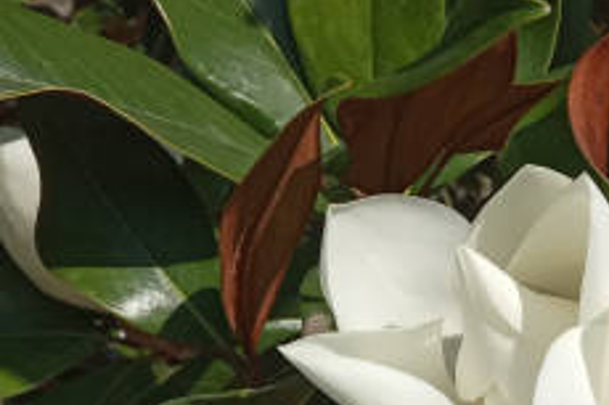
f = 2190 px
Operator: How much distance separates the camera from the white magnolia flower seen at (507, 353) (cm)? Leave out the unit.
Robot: 66.1
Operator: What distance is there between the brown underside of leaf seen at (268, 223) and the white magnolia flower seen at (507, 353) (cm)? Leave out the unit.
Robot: 10.9
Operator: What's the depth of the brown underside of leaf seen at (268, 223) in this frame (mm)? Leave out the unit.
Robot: 723
